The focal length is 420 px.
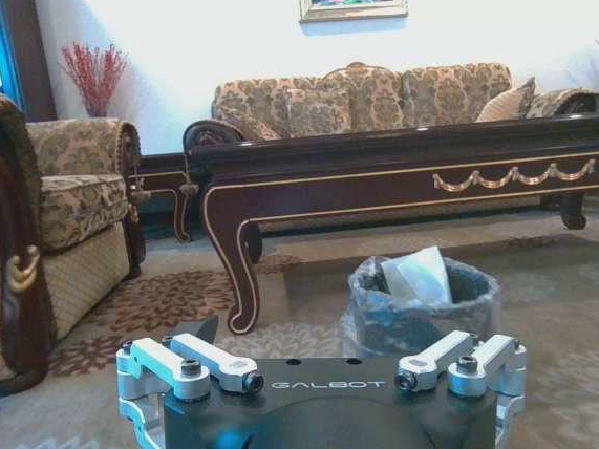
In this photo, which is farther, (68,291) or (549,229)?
(549,229)

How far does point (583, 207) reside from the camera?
2.434 meters

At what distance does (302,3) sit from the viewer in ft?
9.699

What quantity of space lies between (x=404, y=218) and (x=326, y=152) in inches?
53.42

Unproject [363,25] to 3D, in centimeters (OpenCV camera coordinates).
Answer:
(46.7, -145.2, 302.4)

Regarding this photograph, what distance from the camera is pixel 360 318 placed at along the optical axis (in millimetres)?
627

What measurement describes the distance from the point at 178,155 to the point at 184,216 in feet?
1.132

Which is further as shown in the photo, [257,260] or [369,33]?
[369,33]

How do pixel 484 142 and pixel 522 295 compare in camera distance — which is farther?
pixel 522 295

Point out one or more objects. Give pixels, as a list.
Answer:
- bin [418, 318]

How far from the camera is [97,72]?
9.185ft

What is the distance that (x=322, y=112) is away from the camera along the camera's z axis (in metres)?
2.637

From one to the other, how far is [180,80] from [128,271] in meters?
1.803

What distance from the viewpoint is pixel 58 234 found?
1.063 meters

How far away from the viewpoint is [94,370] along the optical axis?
99.7 cm

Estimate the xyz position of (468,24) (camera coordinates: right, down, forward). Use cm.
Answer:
(125.1, -148.2, 307.3)

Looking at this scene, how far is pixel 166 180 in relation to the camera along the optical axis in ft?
7.494

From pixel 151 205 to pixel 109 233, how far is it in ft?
3.558
